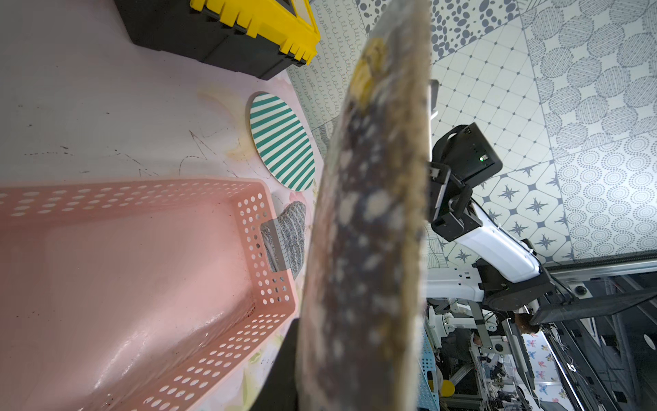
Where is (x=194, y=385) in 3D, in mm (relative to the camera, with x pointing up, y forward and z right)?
(-177, 235, -132)

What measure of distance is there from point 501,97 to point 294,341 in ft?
2.573

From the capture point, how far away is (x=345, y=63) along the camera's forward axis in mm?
741

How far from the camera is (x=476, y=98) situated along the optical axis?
639mm

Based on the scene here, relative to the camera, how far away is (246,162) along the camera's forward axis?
1.545 feet

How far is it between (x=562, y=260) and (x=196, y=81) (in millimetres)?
1050

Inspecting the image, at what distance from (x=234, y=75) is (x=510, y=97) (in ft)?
2.290

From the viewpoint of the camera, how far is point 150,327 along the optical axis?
0.265m

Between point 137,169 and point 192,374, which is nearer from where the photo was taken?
point 192,374

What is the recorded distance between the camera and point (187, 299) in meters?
0.306

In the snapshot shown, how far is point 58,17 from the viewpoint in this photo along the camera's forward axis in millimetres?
276

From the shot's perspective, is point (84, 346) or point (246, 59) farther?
point (246, 59)

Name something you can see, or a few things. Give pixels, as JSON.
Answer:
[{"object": "plate", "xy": [370, 213]}]

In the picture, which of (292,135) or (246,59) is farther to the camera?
(292,135)

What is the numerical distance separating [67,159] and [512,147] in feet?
2.946

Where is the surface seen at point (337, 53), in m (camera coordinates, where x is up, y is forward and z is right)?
(0.441, 0.741, 0.043)

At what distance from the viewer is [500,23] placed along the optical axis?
1.875ft

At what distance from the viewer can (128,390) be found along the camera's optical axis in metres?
0.236
